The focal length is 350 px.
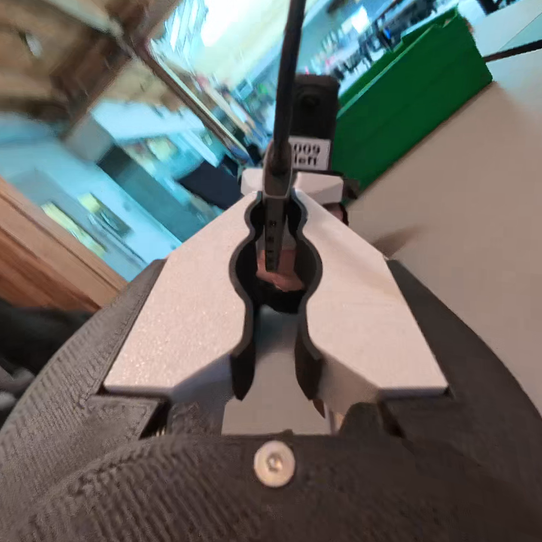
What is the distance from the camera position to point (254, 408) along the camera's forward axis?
0.315m

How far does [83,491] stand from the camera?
5.2 centimetres

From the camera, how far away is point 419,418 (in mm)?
63

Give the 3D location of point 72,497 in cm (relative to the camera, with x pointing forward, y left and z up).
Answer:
(5.1, 2.6, -2.9)

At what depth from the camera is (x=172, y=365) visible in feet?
0.232

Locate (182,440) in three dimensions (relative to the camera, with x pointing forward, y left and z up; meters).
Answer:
(0.056, 0.013, -0.024)

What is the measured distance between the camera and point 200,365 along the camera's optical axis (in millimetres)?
70

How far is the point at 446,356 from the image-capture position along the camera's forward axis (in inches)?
2.83

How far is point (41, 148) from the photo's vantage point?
4.512 m

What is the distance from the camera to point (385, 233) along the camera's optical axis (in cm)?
34.4

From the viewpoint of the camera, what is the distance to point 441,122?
42.3cm
